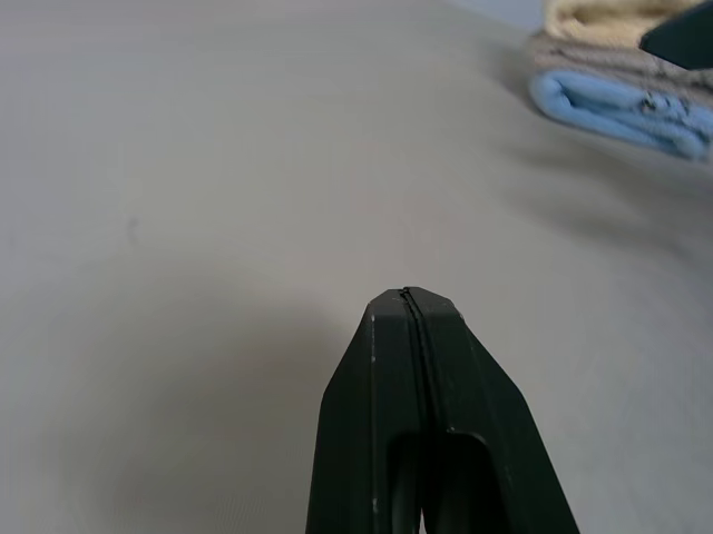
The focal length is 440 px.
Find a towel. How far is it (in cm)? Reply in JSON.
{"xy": [660, 121], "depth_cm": 34.4}
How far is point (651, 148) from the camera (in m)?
0.359
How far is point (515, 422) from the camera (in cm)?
6.0
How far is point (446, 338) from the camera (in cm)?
6.9
